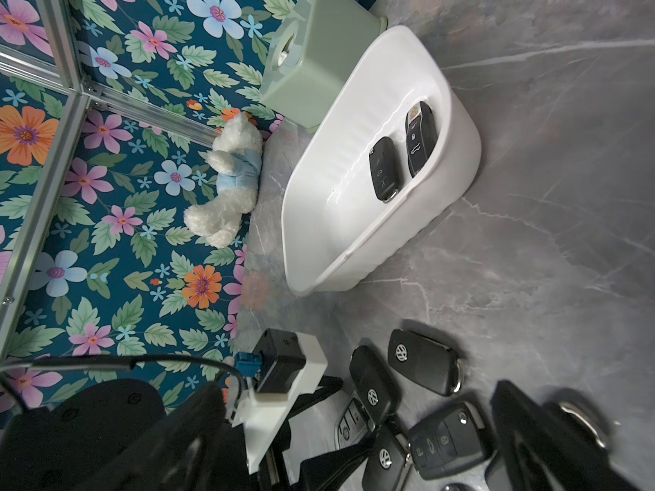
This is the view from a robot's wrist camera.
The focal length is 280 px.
1. How far do the arm's fingertips sit from the black flip key seen at [376, 387]?
1: 0.075m
2: 0.167m
3: 0.249m
4: 0.112m
2: 0.167m
2. Could you work out how far sideways the hand needs to shift to line up with the black car key seen at [420, 359]?
1: 0.055m right
2: 0.055m left
1: 0.055m right
3. From the fingertips, how far forward (along the gripper axis) is the black car key seen at [420, 359]?
1: 0.060m
2: 0.039m
3: 0.091m
4: 0.139m
3: 0.091m
